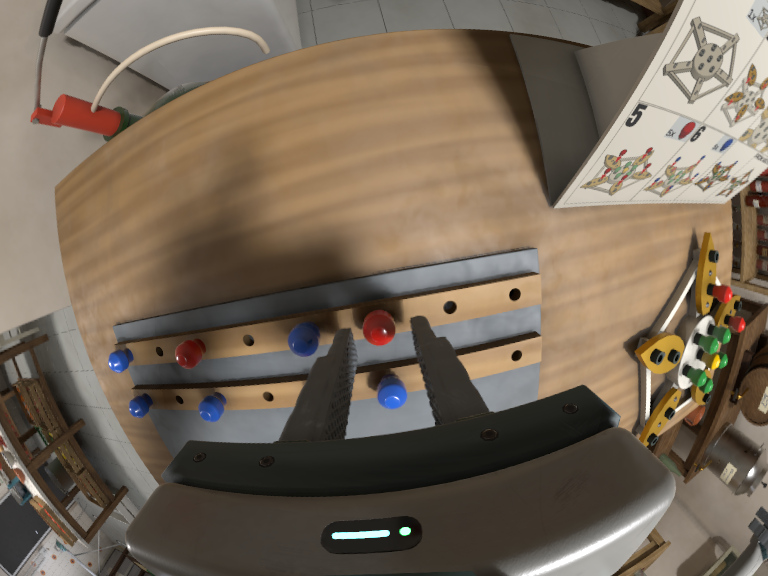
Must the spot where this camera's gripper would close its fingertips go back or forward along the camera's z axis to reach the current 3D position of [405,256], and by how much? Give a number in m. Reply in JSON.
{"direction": "forward", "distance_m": 0.047}

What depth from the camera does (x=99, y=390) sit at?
4.104 ft

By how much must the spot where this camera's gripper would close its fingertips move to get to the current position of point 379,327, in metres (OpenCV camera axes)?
(-0.003, -0.007, 0.002)

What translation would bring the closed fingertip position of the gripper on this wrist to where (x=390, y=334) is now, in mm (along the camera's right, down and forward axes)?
(5, -1, 6)

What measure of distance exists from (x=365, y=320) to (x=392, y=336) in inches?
0.92

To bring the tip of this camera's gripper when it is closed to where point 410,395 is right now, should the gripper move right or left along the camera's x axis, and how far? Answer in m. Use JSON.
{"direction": "right", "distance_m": 0.026}

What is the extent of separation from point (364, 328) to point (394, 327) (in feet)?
0.072

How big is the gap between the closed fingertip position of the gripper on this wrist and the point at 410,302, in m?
0.046

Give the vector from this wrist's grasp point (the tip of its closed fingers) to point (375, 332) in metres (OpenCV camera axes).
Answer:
(-0.006, -0.004, 0.003)

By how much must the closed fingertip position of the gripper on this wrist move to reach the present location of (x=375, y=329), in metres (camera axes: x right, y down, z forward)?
(-0.006, -0.006, 0.003)

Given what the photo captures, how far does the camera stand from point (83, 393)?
126.4cm

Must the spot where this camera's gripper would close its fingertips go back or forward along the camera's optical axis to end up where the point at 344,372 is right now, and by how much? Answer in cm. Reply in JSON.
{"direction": "back", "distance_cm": 5.4}

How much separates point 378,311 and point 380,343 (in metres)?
0.025

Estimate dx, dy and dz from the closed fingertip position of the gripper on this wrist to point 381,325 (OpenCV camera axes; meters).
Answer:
(-0.001, -0.009, 0.003)

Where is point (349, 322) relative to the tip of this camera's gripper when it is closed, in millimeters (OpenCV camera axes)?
(-28, -7, 35)

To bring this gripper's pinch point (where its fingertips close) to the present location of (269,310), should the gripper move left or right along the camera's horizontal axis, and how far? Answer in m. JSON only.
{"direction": "left", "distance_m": 0.103}

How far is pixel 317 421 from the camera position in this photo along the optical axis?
99 mm

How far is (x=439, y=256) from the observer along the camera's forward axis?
253mm

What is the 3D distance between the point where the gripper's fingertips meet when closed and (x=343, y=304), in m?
0.061

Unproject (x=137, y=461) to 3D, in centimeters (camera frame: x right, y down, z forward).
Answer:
(-187.9, 132.2, 138.4)
